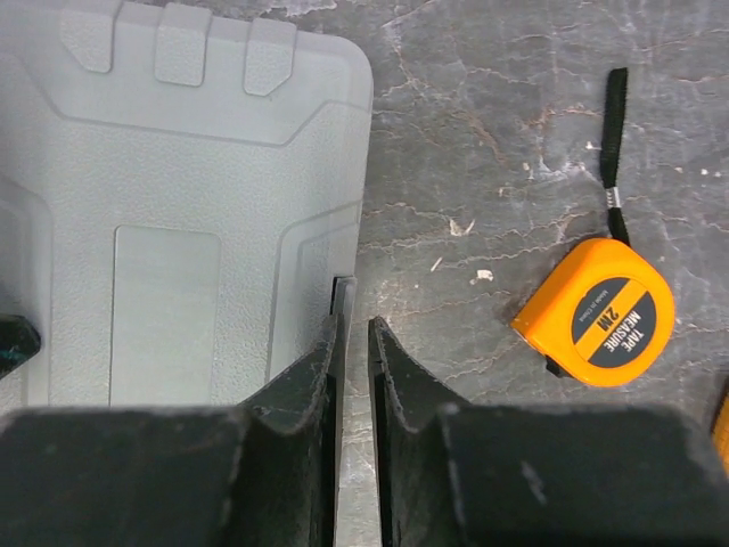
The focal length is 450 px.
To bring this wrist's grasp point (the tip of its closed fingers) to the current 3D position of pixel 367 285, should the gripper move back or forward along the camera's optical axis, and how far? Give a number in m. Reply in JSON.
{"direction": "forward", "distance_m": 0.047}

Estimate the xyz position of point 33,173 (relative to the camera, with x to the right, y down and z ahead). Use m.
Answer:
(-0.097, -0.030, 0.130)

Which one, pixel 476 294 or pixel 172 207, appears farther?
pixel 476 294

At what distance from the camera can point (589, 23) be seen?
19.2 cm

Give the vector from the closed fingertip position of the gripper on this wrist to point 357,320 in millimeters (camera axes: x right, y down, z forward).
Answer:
(0, 3, 48)

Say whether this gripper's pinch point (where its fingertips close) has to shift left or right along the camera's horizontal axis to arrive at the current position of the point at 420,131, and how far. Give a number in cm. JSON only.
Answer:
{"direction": "right", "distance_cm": 2.7}

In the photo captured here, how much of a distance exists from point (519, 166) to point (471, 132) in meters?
0.027

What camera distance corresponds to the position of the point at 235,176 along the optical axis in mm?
136

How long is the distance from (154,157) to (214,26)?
0.043 meters

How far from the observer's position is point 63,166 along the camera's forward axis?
13.1cm

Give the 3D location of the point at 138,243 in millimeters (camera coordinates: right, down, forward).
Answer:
(-69, -10, 136)

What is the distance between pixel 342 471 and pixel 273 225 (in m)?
0.127

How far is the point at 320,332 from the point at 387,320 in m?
0.076

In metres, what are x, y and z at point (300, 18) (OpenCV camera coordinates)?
(-0.025, -0.102, 0.177)

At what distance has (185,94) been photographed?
0.131 m

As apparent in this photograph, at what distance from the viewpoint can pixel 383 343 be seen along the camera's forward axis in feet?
0.382

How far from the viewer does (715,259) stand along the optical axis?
217 mm

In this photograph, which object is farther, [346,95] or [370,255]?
[370,255]

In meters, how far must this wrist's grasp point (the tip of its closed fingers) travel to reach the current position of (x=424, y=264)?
0.061

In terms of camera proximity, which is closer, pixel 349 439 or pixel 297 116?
pixel 297 116

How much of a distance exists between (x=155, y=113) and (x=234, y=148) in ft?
0.081

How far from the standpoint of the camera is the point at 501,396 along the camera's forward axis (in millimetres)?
213

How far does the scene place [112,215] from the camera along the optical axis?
0.134 meters

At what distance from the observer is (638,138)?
20.3 cm

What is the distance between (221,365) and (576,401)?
172 mm
